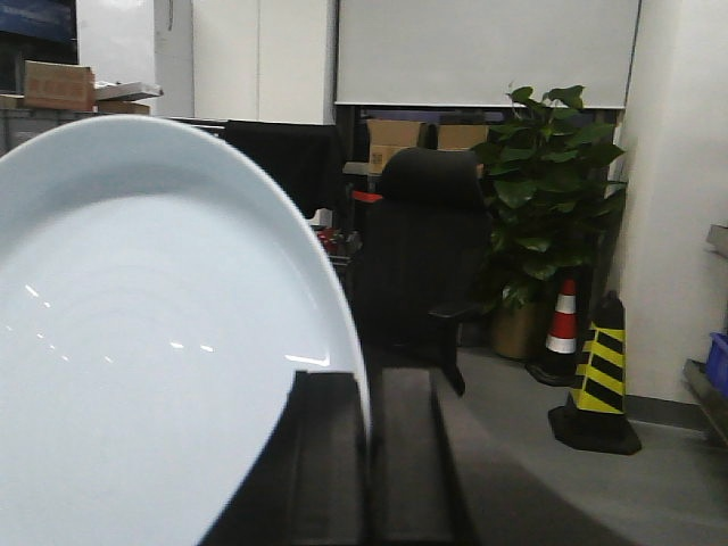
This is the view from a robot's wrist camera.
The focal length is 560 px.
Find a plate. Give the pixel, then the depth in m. 158,342, 0.17 meters
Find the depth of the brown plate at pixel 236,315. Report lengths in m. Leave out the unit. No brown plate in view.
